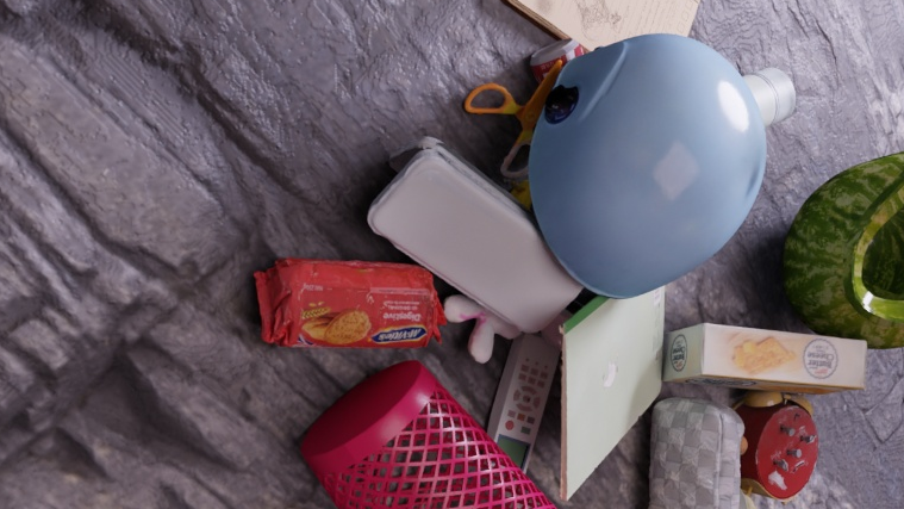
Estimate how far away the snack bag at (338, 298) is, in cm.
95.4
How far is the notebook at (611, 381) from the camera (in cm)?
109.4
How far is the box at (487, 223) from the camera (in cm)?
101.3
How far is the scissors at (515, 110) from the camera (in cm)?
106.8
